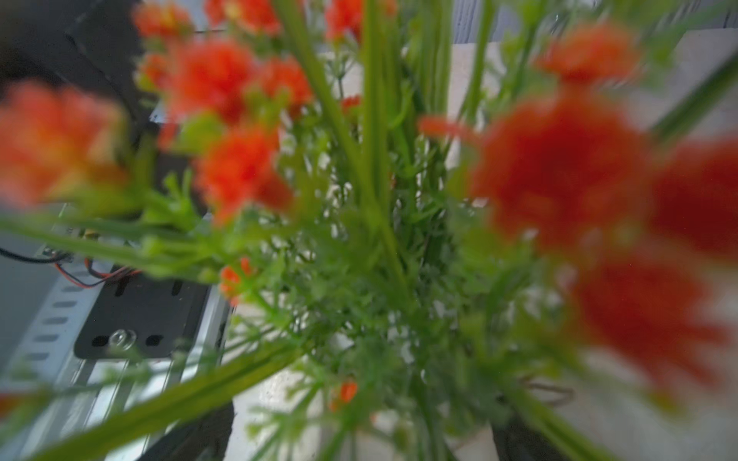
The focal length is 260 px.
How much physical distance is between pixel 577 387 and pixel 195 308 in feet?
0.78

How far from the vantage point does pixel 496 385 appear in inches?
2.97

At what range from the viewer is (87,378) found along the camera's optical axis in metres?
0.16

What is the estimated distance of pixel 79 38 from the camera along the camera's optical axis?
99 mm

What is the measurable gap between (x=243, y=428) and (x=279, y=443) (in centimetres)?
2.4

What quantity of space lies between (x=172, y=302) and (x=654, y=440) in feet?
0.94

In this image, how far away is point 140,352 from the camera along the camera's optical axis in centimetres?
16.0

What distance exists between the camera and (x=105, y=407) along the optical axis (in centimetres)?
15.2

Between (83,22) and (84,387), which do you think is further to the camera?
(84,387)

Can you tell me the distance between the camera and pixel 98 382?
15.5 cm

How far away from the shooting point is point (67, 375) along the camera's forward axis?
160 mm

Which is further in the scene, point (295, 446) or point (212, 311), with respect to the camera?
point (212, 311)

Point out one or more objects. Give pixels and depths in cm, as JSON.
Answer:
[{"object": "white pot", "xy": [279, 399], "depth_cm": 14.9}]

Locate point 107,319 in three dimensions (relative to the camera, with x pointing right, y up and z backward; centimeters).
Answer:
(-16.9, -4.6, -17.0)

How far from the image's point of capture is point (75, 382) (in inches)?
6.22

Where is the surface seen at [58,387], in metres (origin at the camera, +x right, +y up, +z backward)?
(-0.184, -0.081, -0.155)

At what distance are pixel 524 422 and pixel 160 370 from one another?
0.621 ft

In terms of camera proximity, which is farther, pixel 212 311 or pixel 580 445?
pixel 212 311
